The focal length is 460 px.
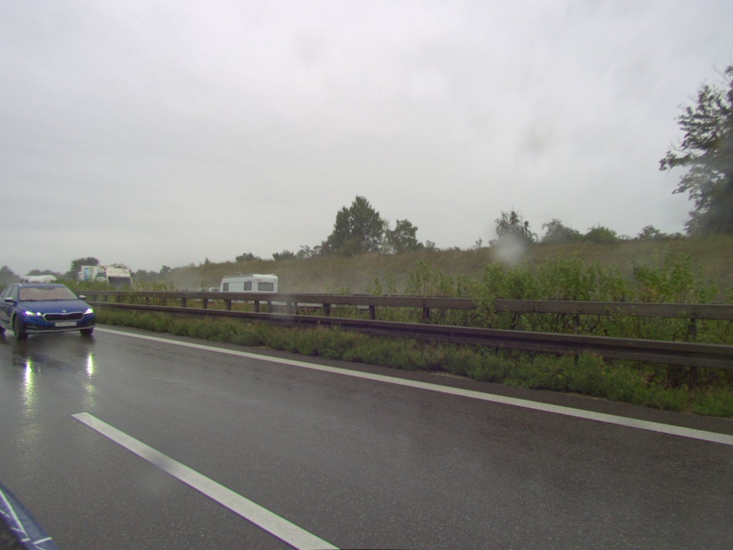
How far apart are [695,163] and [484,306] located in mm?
43441

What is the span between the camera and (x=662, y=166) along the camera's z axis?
135 ft

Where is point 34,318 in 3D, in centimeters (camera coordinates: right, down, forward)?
(-883, 113, 1216)

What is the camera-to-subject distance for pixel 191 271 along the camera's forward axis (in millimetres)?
77588

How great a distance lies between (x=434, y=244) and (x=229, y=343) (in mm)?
38633

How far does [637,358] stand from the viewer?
585cm

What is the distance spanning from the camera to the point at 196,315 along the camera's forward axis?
523 inches

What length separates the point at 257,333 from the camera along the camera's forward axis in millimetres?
10762

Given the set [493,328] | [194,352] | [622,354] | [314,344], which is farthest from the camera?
[194,352]

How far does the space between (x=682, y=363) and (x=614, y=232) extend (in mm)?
35959

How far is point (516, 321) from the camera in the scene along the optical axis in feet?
23.9

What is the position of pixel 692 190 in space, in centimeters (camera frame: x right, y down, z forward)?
(3145, -789, 4394)

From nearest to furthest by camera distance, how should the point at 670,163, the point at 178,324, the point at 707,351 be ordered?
1. the point at 707,351
2. the point at 178,324
3. the point at 670,163

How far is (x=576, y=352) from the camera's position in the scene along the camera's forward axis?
627 centimetres

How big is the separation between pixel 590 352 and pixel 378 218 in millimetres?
66139

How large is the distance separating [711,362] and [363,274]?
41.1 m

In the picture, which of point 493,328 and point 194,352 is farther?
point 194,352

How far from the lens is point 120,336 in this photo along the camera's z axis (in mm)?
13240

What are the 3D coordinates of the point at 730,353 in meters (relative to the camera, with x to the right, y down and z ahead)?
(4.17, 0.87, 5.23)

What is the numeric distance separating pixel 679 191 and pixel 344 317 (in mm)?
43246

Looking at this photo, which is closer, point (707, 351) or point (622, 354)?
point (707, 351)

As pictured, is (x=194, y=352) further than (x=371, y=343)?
Yes

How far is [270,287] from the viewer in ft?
104
